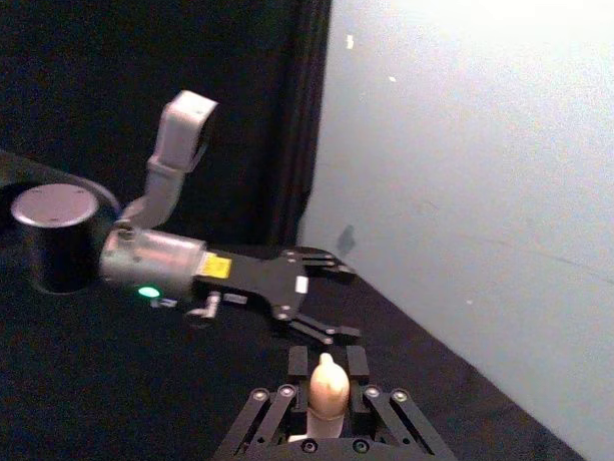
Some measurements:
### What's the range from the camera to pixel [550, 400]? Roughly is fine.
Pixel [550, 400] sits 43cm from the camera.

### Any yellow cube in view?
No

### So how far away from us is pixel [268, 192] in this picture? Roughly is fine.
From the lens, pixel [268, 192] is about 102cm away.

